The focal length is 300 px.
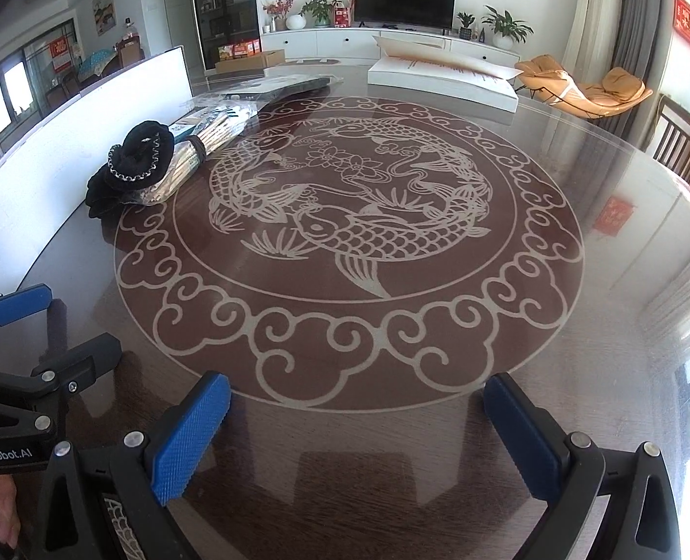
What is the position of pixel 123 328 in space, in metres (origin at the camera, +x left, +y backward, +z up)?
(0.123, -0.133, -0.026)

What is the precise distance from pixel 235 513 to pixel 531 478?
0.103 m

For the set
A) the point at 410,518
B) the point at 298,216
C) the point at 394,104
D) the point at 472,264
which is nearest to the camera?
the point at 410,518

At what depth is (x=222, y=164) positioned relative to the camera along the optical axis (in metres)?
0.226

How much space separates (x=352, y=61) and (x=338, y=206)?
2.839m

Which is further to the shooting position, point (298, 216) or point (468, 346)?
point (298, 216)

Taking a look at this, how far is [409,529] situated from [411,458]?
29 millimetres

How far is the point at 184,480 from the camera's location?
6.4 centimetres

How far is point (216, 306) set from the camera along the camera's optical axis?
0.140 m

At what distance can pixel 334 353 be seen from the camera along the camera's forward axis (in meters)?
0.125

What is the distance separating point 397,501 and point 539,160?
30.1 cm

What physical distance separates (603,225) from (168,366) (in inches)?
12.39

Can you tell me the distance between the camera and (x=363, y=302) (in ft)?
0.460

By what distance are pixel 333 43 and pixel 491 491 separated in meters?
3.051

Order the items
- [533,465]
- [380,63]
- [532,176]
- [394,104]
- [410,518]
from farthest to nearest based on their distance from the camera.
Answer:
[380,63] > [394,104] > [532,176] > [410,518] > [533,465]

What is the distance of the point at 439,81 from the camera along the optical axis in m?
0.322

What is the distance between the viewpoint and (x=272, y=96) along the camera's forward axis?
9.93 inches

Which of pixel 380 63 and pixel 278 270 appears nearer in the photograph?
pixel 278 270

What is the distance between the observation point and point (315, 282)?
0.484 feet

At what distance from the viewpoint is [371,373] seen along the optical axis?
11.9cm

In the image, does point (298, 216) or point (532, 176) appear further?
point (532, 176)

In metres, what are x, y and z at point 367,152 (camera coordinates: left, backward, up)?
(-0.018, -0.224, 0.101)

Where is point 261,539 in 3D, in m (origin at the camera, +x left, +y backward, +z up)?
(0.032, -0.077, -0.095)
